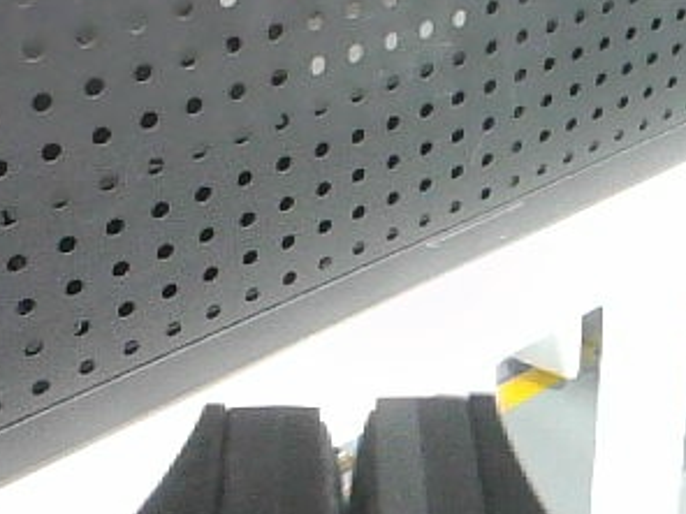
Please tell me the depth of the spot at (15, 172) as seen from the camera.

32.1 cm

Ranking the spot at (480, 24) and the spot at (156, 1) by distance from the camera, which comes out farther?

The spot at (480, 24)

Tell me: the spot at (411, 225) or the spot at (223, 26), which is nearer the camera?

The spot at (223, 26)

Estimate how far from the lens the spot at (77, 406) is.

37.1 cm

